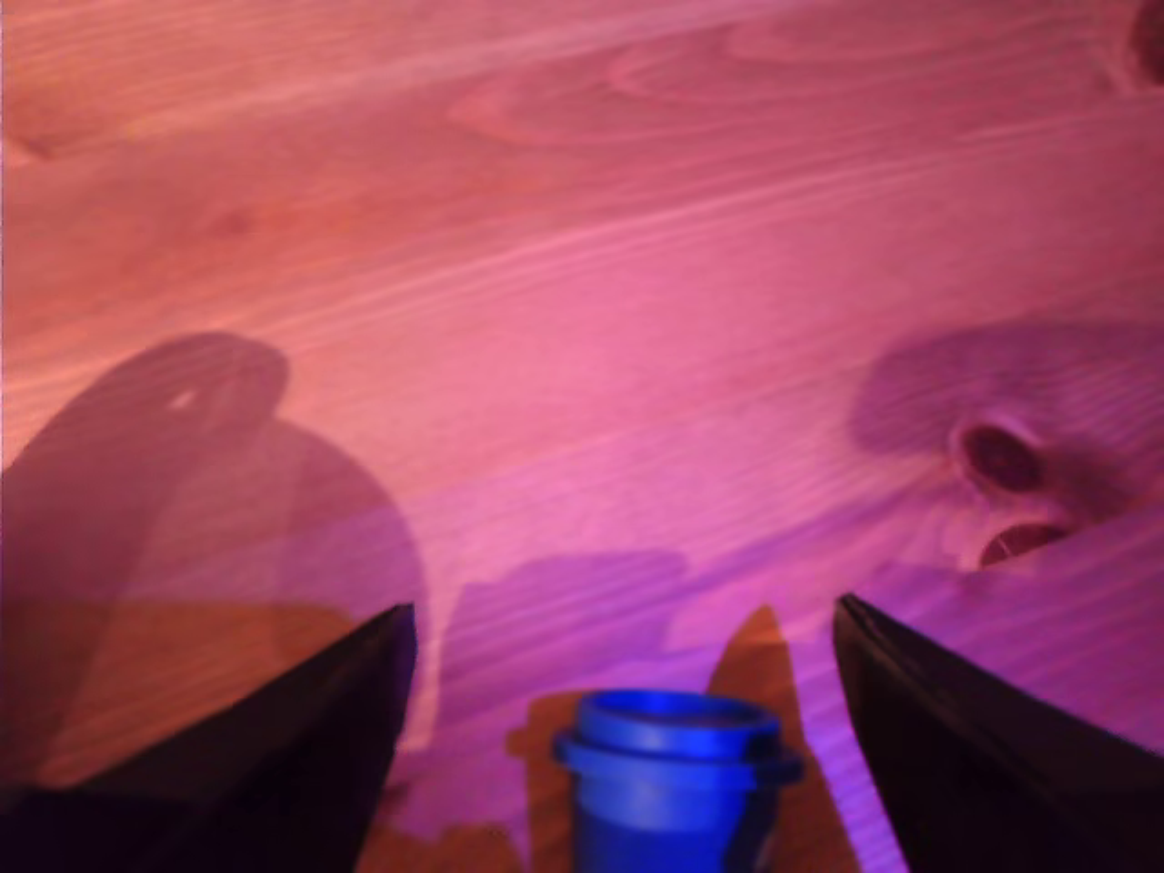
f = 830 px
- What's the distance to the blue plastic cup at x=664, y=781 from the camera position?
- 11 centimeters
